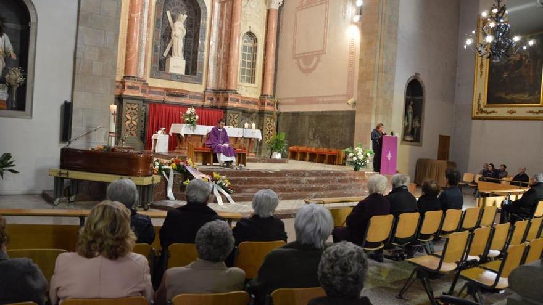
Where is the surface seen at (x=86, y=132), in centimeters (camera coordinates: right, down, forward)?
(-357, -39, 869)

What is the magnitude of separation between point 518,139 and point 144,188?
12518 millimetres

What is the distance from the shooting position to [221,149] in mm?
11078

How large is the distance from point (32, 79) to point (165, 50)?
26.1ft

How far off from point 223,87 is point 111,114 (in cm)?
839

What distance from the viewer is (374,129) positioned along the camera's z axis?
13328 millimetres

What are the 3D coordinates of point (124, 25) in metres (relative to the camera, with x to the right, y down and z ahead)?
(-4.73, -4.08, 14.51)

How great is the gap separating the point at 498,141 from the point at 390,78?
4.53 meters

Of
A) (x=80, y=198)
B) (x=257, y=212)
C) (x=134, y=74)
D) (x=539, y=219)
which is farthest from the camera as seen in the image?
(x=134, y=74)

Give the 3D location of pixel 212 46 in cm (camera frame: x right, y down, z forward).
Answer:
(-218, -392, 1670)

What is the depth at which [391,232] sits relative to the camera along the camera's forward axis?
521 cm

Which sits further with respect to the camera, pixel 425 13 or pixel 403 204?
pixel 425 13

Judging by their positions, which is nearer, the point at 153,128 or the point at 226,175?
the point at 226,175

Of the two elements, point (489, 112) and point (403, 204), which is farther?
point (489, 112)

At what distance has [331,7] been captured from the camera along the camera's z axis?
16062 millimetres

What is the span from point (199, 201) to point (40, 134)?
5.90 meters

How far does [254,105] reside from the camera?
17.4 metres

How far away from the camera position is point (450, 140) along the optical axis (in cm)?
1706

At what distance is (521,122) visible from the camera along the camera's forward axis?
14.9 m

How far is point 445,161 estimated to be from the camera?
1549 cm

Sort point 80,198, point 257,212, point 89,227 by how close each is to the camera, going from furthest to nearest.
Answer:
point 80,198 → point 257,212 → point 89,227

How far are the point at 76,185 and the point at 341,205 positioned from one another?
576 centimetres

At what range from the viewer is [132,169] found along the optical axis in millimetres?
7535
